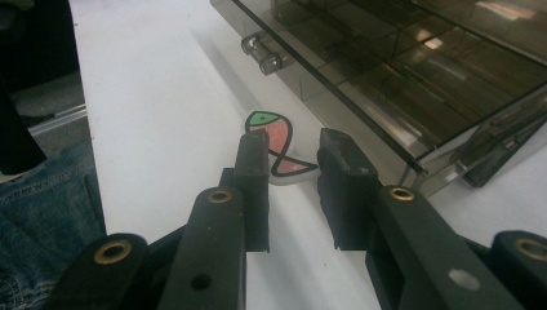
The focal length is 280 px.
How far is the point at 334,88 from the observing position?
120 millimetres

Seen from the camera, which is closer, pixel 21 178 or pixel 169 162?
pixel 169 162

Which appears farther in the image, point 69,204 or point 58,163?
point 58,163

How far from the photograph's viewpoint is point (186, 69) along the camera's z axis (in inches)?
9.57

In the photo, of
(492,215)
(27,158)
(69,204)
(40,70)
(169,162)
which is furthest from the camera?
(40,70)

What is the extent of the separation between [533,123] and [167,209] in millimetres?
180

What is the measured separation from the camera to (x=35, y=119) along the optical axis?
1163 mm

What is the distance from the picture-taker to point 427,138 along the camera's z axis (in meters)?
0.17

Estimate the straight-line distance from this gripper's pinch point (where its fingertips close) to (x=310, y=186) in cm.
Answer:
5.4

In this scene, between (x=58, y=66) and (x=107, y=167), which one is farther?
(x=58, y=66)

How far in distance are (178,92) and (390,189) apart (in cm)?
19.4

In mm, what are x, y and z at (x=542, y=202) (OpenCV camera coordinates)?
(144, 25, 148)

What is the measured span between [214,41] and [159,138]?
0.12m

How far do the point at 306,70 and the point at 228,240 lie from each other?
0.321 feet

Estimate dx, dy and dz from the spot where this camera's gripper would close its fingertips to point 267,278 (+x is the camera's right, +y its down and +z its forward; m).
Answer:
(-0.011, 0.051, 0.023)

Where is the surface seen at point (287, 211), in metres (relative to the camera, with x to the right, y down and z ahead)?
(0.008, 0.031, 0.156)

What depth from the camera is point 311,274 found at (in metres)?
0.14

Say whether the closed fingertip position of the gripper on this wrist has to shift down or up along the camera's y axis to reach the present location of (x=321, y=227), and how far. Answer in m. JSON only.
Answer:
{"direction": "down", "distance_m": 0.030}

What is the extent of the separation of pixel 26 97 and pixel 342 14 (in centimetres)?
155.2

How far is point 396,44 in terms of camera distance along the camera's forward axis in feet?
0.56

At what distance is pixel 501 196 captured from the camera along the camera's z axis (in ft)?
0.50

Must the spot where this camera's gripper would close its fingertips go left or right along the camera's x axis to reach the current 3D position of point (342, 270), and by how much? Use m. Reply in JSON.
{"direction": "right", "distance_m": 0.025}

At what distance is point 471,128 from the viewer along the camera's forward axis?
0.328ft

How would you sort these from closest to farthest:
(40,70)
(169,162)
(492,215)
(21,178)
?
(492,215)
(169,162)
(21,178)
(40,70)

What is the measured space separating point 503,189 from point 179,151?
0.19m

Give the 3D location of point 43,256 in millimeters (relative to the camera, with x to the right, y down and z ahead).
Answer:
(-230, 101, 278)

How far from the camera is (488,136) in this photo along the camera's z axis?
121 mm
